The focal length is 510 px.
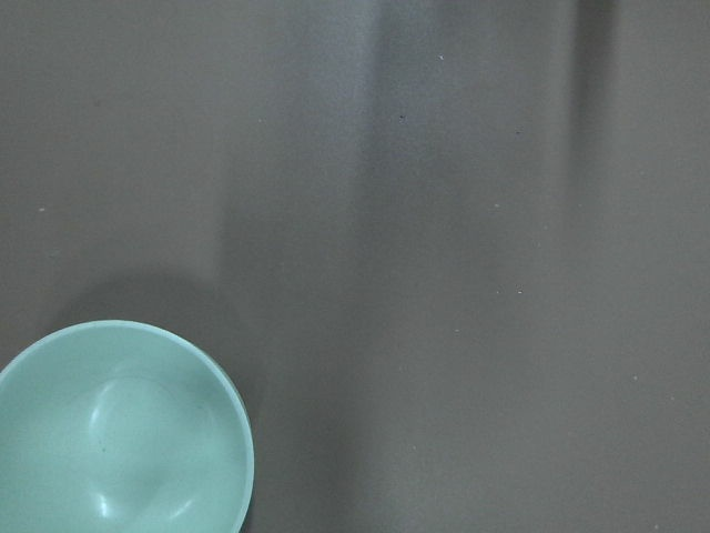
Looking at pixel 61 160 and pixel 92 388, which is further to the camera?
pixel 61 160

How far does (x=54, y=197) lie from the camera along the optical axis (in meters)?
0.304

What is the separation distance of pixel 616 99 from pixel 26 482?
1.286ft

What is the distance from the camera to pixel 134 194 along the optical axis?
0.304 metres

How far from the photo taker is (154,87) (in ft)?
1.014

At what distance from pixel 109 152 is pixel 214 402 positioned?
161 mm

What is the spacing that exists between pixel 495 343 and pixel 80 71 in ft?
0.973

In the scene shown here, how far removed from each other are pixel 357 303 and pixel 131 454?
0.502ft

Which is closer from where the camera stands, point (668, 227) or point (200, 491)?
point (200, 491)

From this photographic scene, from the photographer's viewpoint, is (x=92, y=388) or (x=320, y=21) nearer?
(x=92, y=388)

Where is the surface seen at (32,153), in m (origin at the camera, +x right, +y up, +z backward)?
(-0.193, 0.066, -0.306)

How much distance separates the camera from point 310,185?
1.001 feet

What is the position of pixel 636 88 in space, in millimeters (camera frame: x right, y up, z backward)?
(170, 107, -310)

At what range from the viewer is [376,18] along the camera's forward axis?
313 millimetres

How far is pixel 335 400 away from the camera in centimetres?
29.6

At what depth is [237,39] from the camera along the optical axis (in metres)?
0.311

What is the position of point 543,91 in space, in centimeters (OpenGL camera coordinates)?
(11.3, 10.5, -31.0)

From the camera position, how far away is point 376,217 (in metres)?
0.304

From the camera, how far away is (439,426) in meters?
0.295

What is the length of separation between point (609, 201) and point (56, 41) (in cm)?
34.7

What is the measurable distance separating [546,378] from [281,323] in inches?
6.18
